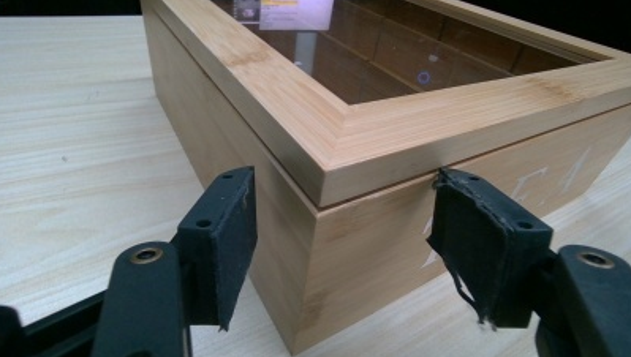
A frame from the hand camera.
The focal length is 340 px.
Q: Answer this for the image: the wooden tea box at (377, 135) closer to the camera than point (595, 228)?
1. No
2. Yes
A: 2
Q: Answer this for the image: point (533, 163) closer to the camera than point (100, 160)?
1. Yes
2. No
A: 1
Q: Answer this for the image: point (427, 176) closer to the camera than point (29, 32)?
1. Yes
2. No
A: 1
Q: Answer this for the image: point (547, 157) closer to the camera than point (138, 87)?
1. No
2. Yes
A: 2
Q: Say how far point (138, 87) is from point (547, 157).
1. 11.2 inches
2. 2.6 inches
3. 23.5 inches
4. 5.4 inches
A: 1
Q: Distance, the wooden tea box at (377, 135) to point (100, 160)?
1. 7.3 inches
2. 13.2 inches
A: 1
